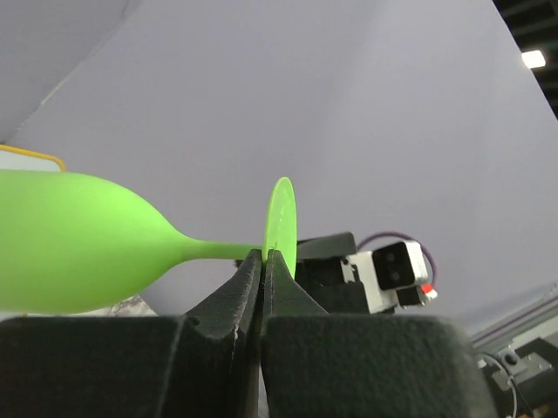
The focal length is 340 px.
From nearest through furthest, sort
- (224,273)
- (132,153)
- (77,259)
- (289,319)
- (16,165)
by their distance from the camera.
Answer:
(289,319) → (77,259) → (16,165) → (132,153) → (224,273)

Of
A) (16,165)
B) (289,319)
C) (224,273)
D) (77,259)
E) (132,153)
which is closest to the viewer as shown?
(289,319)

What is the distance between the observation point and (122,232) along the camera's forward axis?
0.445ft

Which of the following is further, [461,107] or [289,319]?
[461,107]

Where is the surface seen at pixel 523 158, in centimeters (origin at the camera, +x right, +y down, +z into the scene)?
(48.3, -11.0, 67.5)

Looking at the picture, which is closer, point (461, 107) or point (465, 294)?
point (461, 107)

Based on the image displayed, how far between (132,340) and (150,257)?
0.118m

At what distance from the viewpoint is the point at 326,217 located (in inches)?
29.47

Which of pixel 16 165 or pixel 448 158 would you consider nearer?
pixel 16 165

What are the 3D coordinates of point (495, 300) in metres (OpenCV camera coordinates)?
(0.495, 0.203, 0.784)

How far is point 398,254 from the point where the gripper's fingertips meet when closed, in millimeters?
203

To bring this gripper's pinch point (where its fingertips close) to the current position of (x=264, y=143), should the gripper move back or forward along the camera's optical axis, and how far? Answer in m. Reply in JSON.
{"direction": "forward", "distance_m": 0.563}

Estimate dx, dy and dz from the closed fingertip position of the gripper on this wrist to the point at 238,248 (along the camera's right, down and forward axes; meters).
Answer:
(-0.012, -0.003, 0.002)

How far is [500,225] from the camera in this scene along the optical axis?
723mm

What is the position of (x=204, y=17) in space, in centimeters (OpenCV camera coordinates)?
(-14.9, -37.6, 65.0)

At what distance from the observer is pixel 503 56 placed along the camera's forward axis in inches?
24.55

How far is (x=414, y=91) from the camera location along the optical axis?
65.3 cm

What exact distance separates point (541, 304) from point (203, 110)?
86.7 cm

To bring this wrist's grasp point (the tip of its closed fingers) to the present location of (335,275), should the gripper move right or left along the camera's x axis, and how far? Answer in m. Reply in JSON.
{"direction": "right", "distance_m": 0.058}

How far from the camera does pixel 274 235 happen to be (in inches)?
6.22

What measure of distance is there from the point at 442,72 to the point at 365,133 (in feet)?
0.582

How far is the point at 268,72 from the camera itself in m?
0.669

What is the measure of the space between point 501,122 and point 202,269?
71.4 centimetres

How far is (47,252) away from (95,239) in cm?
1.6

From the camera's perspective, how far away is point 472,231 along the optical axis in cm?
73.1

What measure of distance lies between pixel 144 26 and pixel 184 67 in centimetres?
10.7

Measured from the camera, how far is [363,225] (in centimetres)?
74.8
